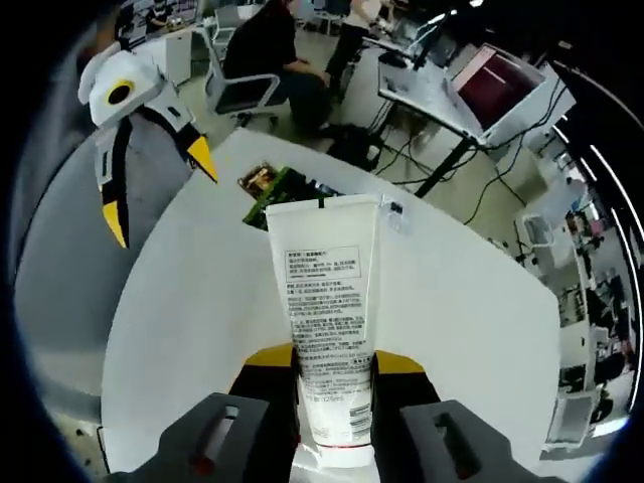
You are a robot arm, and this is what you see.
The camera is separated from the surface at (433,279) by 30.2 centimetres.
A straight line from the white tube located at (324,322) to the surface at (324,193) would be 23.9 centimetres long.
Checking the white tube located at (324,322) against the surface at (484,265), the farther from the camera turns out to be the surface at (484,265).
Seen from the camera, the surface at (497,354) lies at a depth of 28.4 centimetres.
